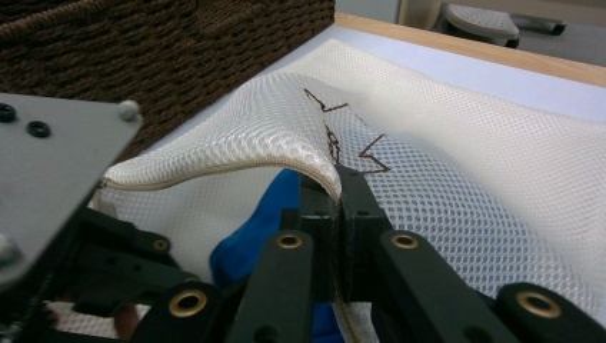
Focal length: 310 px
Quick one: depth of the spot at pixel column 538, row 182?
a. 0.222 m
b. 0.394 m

a. 0.222 m

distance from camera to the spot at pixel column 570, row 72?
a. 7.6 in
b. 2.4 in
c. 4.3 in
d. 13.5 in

d. 13.5 in

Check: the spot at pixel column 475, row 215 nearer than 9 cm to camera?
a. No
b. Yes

a. No

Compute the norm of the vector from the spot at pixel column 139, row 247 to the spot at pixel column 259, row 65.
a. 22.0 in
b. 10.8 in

b. 10.8 in

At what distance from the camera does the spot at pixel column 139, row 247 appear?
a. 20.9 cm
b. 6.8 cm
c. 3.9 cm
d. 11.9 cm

d. 11.9 cm

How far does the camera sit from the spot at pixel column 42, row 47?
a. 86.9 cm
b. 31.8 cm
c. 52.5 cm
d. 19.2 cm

d. 19.2 cm

